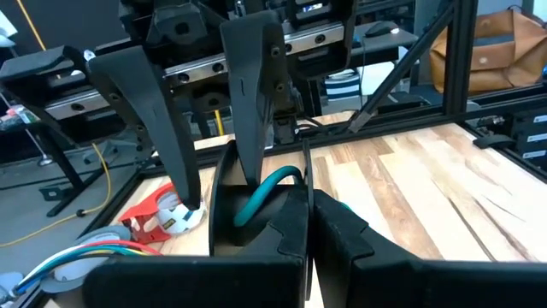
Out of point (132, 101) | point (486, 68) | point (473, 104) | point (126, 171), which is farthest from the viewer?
point (126, 171)

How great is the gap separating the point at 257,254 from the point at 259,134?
68mm

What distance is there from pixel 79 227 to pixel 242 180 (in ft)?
8.24

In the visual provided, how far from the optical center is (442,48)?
135.8cm

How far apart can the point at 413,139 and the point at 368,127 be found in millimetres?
96

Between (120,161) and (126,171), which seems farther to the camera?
(120,161)

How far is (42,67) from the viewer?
130 millimetres

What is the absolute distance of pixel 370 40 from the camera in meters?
0.95

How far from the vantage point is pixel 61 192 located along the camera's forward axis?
100.33 inches

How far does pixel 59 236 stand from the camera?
6.671 feet

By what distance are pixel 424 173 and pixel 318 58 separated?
14.56 inches

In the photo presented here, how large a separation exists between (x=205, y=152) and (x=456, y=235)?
546 millimetres

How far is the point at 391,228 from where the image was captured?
37.7 centimetres

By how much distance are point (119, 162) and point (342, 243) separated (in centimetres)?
343.4

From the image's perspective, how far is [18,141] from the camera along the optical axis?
3600 mm

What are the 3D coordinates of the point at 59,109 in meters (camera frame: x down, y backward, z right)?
(-0.026, -0.151, -0.119)

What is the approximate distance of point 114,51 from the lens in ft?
0.42

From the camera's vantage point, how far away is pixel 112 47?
138 mm

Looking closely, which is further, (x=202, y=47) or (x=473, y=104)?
(x=473, y=104)

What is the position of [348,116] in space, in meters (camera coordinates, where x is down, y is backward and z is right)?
(-0.106, -0.728, 0.190)

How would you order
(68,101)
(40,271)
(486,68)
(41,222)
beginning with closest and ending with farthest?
(68,101) < (40,271) < (486,68) < (41,222)

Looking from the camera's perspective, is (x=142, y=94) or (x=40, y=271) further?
(x=40, y=271)

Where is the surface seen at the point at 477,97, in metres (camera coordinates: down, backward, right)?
(-0.134, -0.622, 0.457)
